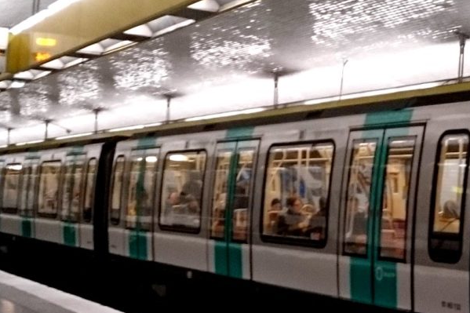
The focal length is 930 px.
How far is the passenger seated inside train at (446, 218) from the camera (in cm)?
846.9
